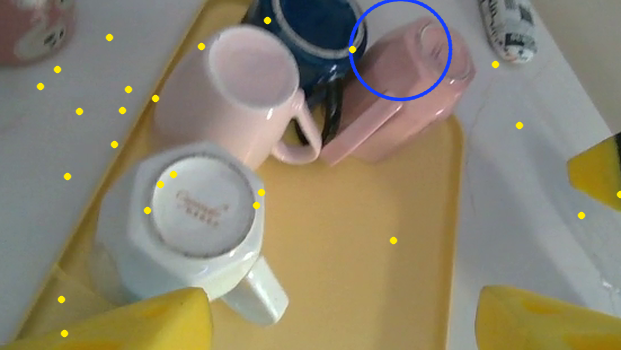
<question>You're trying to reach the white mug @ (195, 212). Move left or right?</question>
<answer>I'd say left.</answer>
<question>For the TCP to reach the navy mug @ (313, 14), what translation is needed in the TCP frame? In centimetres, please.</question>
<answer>1.9cm to the left, 2.0cm up and 24.5cm forward, relative to the hand.</answer>
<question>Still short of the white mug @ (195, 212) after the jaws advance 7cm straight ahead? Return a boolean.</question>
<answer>True</answer>
